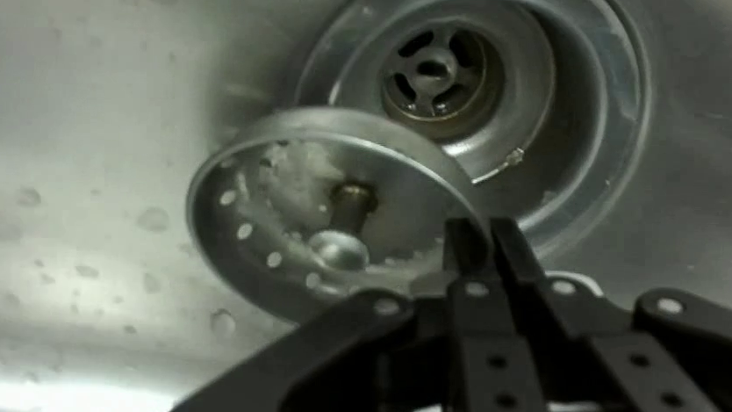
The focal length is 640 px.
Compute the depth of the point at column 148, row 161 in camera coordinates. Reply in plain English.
The point at column 148, row 161 has a depth from the camera of 7.6 inches.
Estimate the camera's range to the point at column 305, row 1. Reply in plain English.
Along the camera's viewing axis, the point at column 305, row 1 is 6.9 inches out.
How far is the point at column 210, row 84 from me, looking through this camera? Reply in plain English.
In this image, the depth of the point at column 210, row 84 is roughly 7.2 inches.
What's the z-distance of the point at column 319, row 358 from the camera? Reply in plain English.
The depth of the point at column 319, row 358 is 4.1 inches.
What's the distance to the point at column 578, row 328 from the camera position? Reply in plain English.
Relative to the camera, the point at column 578, row 328 sits at a depth of 4.4 inches.
